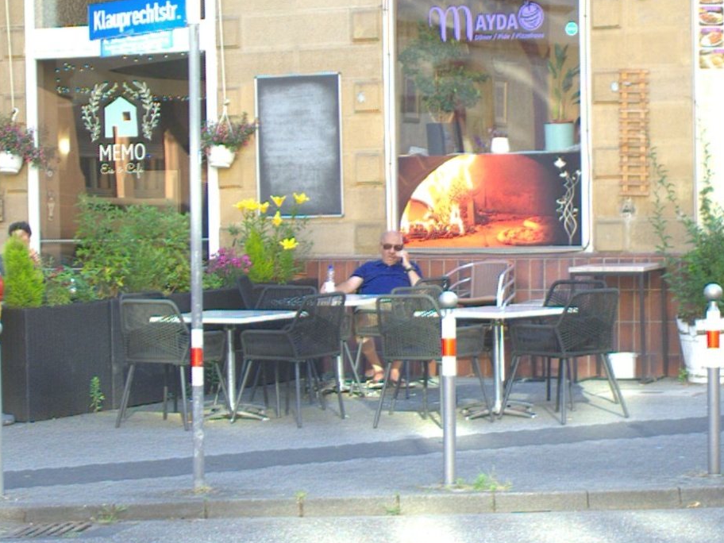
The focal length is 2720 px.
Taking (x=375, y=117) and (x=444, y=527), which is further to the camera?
(x=375, y=117)

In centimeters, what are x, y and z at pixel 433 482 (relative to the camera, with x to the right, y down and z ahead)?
(40, 117, 1520)

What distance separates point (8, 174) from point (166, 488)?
929cm

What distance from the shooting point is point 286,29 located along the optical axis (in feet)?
75.6

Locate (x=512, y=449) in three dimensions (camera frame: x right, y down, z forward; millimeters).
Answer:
(930, 1092, 16855)

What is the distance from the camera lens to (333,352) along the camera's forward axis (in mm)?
18490

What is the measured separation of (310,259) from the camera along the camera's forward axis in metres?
21.8

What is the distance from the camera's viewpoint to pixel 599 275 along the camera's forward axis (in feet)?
69.3

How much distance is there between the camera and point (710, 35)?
70.3 ft

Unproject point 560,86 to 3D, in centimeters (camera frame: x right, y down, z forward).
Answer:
(198, -183, 2729)

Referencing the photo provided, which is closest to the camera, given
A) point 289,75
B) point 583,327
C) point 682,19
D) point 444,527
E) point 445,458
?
point 444,527

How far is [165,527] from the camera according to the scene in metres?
14.2

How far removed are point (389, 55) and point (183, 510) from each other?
876 centimetres

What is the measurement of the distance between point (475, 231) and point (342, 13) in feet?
7.11

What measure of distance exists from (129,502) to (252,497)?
2.27ft

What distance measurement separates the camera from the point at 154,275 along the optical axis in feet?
66.9

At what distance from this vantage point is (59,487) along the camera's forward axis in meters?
15.5

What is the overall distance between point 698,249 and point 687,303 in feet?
1.42

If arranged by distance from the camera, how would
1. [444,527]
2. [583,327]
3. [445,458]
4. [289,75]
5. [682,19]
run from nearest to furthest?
[444,527] < [445,458] < [583,327] < [682,19] < [289,75]

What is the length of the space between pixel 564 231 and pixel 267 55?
120 inches

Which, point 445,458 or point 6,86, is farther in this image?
point 6,86

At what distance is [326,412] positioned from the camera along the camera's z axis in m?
19.4

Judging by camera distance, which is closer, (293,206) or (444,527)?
(444,527)
